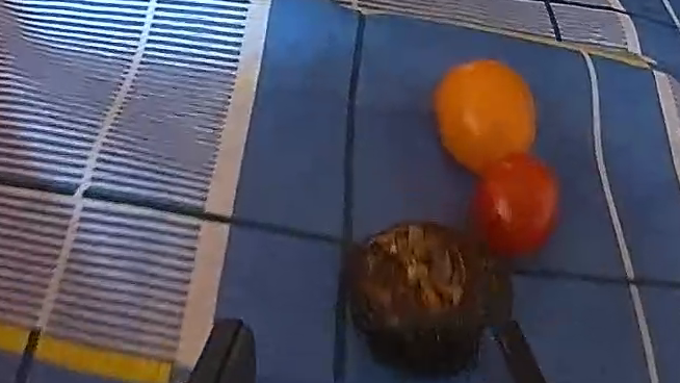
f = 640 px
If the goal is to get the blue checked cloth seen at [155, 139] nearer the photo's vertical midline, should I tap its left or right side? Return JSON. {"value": "left"}
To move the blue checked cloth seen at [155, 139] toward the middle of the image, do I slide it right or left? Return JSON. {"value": "right"}
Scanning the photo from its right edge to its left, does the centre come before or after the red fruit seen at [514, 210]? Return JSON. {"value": "after"}
